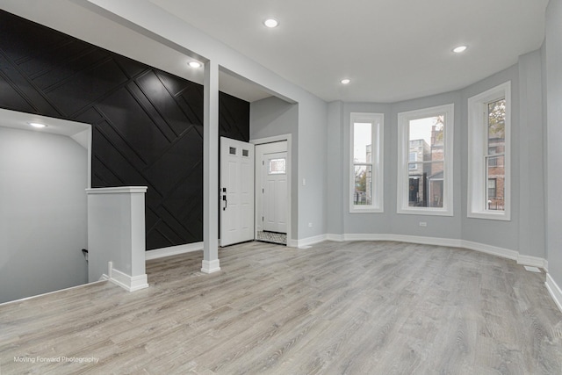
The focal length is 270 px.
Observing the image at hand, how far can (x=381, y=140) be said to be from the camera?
589cm

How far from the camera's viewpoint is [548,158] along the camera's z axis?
284 centimetres

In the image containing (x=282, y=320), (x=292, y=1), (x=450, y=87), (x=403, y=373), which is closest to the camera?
(x=403, y=373)

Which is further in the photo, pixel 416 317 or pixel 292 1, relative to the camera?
pixel 292 1

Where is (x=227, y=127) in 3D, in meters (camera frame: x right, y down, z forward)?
(-1.08, -1.21, 5.43)

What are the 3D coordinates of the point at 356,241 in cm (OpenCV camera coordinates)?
(159, 114, 567)

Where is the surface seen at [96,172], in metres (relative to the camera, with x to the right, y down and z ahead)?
(-2.58, -0.21, 3.72)

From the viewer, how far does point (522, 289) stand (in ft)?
9.57

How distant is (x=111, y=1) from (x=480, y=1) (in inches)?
145

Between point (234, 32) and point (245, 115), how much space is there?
2495 mm

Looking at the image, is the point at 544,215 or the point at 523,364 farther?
the point at 544,215

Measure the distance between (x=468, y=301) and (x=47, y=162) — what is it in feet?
20.1

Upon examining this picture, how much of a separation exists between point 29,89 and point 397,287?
15.9 feet

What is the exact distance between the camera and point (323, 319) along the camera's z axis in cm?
221

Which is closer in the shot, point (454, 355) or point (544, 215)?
point (454, 355)

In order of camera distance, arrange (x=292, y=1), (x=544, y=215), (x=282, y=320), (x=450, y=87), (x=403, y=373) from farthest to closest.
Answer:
(x=450, y=87)
(x=544, y=215)
(x=292, y=1)
(x=282, y=320)
(x=403, y=373)

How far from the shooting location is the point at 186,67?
430 cm

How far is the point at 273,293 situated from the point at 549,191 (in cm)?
312

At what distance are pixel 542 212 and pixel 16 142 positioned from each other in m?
7.74

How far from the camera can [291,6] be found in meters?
2.90

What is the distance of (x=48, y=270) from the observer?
4320 mm

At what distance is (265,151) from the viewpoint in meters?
5.96

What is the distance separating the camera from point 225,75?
180 inches
